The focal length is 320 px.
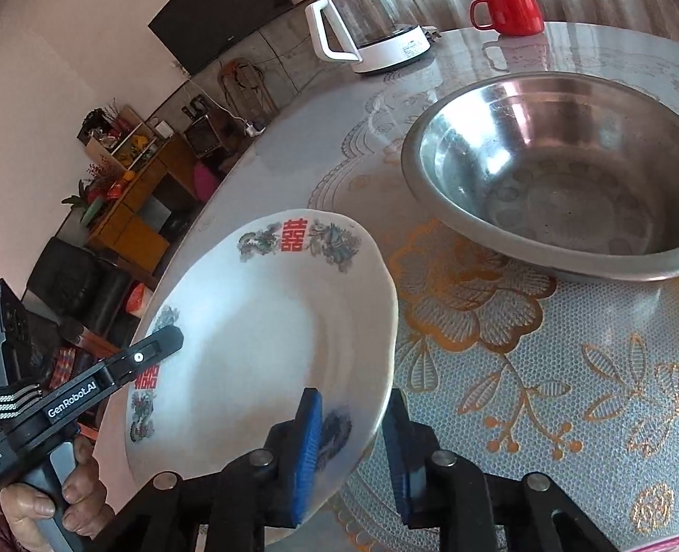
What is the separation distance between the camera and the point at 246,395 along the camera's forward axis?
0.17 meters

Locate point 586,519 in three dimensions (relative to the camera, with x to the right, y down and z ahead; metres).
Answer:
(0.057, 0.054, 0.039)

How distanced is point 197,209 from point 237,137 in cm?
85.6

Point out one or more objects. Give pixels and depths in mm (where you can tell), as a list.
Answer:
- white kettle (363, 20)
- steel bowl (568, 174): 152 mm

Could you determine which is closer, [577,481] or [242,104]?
[577,481]

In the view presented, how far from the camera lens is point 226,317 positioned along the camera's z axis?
207mm

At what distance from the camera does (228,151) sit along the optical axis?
212.7 cm

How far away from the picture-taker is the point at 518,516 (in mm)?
52

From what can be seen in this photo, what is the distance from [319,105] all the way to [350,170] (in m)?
0.24

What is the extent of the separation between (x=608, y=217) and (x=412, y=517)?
177 mm

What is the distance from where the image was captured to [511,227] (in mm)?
156

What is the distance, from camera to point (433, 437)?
0.265 feet

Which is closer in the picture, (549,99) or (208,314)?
(549,99)

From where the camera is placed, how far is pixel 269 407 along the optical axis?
154 millimetres

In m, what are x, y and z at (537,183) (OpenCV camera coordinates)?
(0.120, -0.061, 0.162)

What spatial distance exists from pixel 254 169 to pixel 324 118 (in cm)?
11.3

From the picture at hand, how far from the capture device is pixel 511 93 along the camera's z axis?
6.00 inches

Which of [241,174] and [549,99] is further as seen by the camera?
[241,174]
